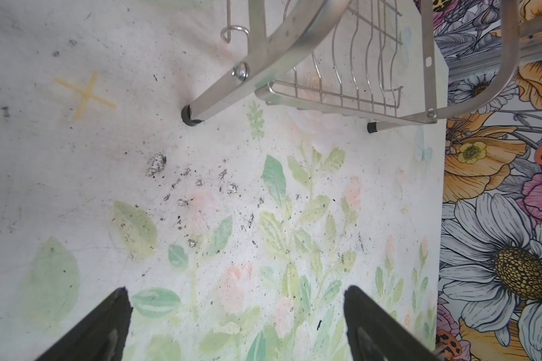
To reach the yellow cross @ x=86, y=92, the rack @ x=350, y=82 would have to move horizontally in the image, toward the left.
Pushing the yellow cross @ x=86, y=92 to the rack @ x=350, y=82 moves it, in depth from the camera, farther
